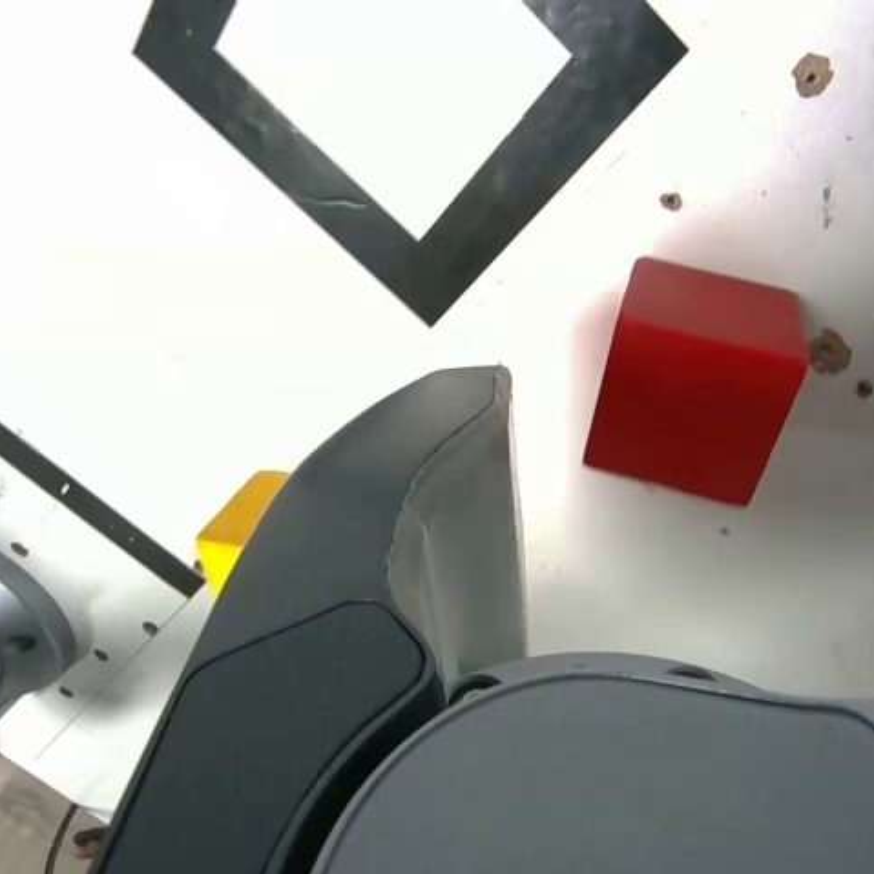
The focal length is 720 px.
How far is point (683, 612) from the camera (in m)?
0.240
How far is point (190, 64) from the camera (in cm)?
18.6
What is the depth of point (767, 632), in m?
0.235
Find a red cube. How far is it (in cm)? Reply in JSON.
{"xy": [694, 378], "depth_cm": 15.1}
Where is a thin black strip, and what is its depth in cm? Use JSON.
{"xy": [52, 478], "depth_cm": 29.4}
